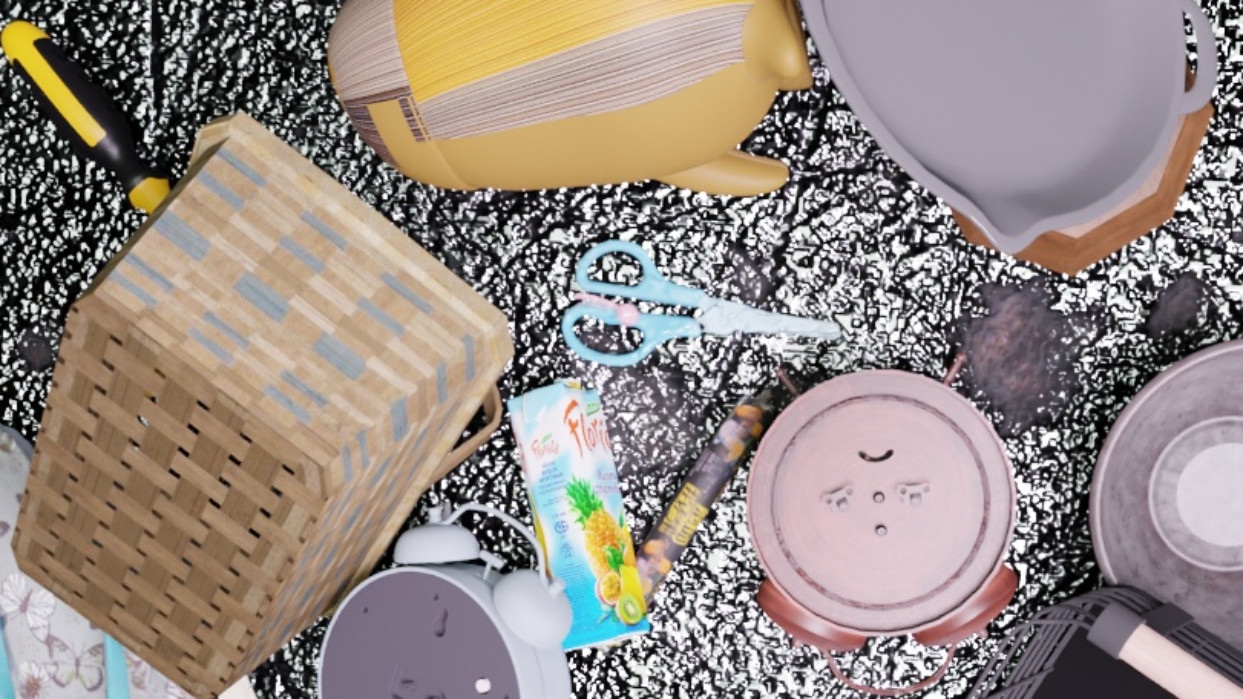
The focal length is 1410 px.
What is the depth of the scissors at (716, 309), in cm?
68.4
